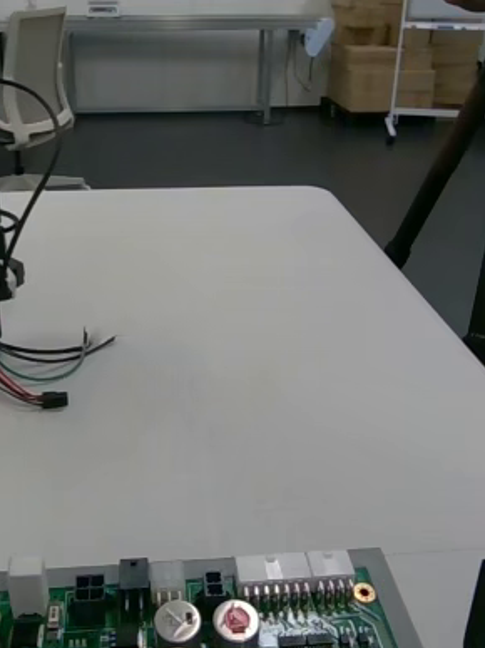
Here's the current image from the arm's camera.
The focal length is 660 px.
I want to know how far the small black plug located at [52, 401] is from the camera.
62.9 centimeters
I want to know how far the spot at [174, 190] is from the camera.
123.9 centimeters
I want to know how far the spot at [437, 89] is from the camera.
502.7 centimeters
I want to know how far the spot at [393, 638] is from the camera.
27.3 centimeters
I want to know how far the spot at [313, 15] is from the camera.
478.8 centimeters
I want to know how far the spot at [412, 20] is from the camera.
442.5 centimeters
